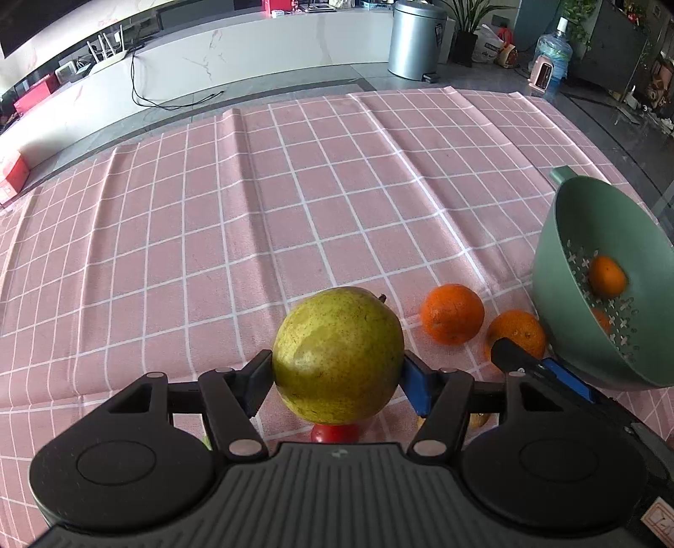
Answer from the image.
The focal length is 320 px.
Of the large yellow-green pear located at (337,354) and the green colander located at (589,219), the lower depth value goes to the large yellow-green pear.
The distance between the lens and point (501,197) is 29.0 centimetres.
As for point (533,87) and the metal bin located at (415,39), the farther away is point (533,87).
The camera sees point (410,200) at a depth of 28.0 centimetres.
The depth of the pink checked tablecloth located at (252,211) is 26.3 centimetres.
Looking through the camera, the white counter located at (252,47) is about 108.5 centimetres away.
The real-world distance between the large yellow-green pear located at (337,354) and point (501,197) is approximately 27.1 centimetres.
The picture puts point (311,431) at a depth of 17.8 centimetres.
